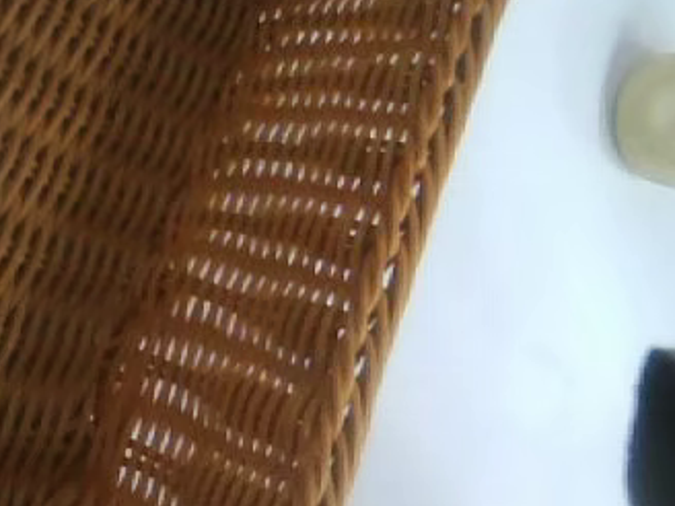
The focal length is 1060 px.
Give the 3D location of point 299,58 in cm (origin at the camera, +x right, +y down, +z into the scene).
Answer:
(-1.1, -5.8, 31.5)

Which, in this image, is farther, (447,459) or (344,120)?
(447,459)

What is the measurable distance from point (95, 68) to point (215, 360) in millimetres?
89

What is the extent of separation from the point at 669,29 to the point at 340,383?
29.9 centimetres

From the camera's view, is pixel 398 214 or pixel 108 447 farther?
pixel 108 447

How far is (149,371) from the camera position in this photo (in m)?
0.300

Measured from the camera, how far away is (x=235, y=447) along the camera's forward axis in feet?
0.899

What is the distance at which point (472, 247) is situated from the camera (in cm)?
41.2

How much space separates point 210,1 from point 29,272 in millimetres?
99

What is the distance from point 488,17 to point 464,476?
20.1cm

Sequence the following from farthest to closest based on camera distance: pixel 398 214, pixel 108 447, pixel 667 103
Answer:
pixel 667 103
pixel 108 447
pixel 398 214

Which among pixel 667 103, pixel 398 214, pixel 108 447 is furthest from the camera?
pixel 667 103

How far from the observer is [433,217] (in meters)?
0.274

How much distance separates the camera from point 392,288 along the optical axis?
0.877 ft

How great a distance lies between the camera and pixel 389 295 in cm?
26.7

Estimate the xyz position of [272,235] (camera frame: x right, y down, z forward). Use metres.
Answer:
(-0.018, -0.005, 0.293)

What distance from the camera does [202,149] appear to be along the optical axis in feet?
1.049

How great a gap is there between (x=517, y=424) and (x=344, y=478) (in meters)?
0.192

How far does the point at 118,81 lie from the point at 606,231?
242mm

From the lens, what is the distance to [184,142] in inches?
12.52

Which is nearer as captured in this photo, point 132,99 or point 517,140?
point 132,99

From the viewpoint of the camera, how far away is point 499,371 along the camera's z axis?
0.425 m

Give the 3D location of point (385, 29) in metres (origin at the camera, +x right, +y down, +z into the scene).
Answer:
(0.014, -0.063, 0.299)
